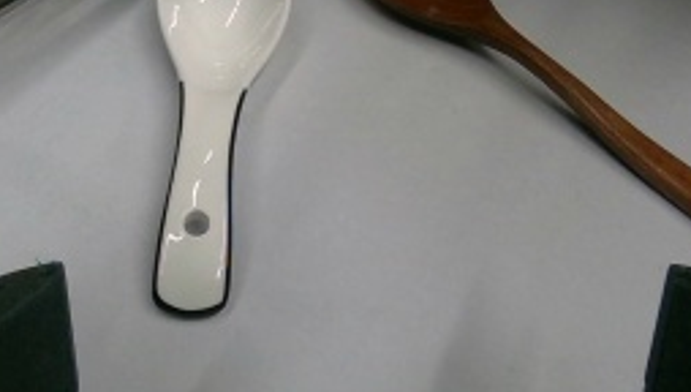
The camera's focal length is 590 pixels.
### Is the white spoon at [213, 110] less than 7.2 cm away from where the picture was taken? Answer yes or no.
no

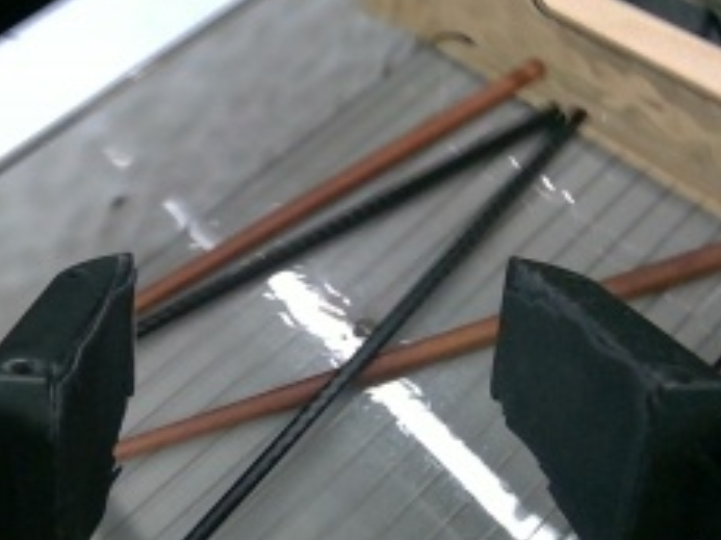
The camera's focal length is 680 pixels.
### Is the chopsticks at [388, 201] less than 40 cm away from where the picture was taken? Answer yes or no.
yes

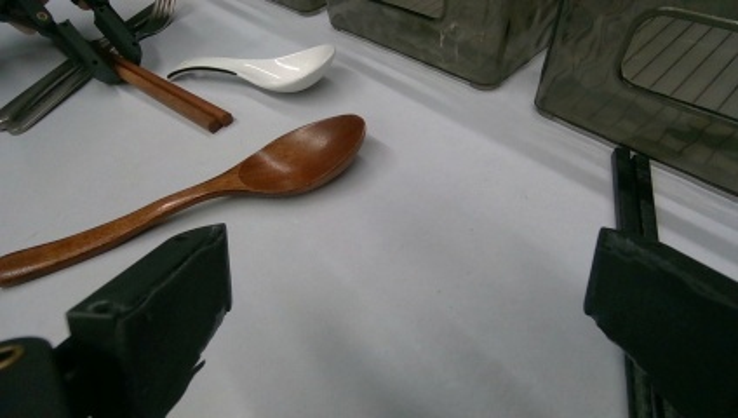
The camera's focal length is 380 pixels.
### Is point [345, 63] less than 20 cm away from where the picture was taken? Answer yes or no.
no

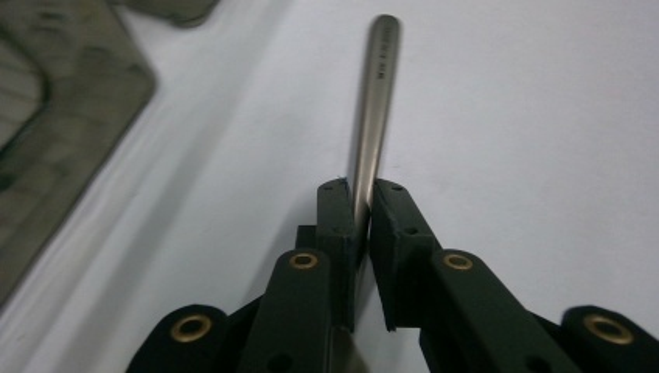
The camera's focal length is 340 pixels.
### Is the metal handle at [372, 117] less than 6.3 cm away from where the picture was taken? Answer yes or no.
no

